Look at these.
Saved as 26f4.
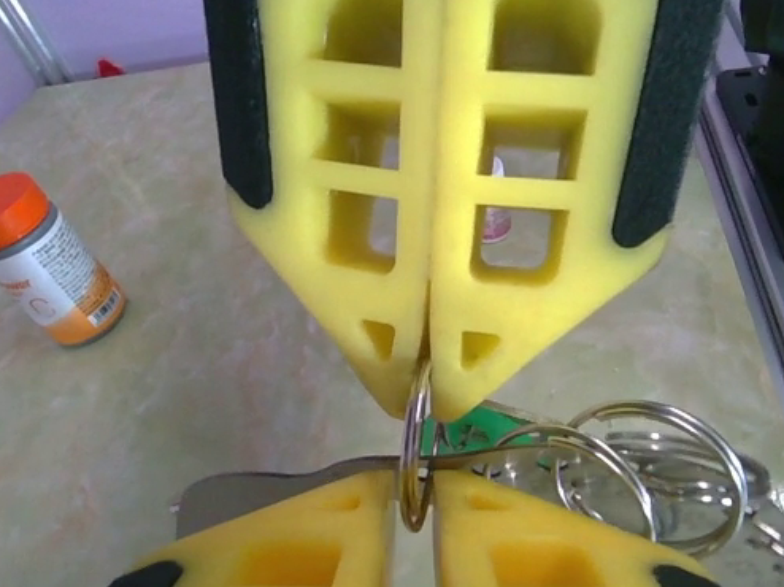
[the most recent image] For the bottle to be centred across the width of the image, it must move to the right.
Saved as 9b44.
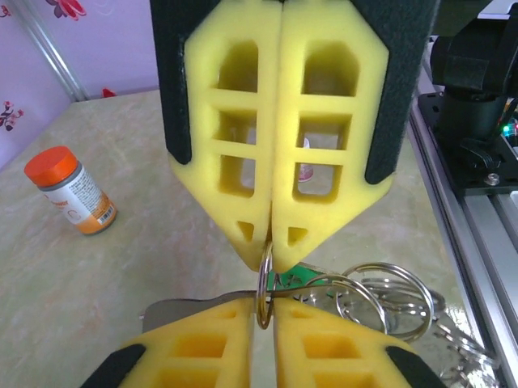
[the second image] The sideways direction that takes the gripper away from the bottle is right.
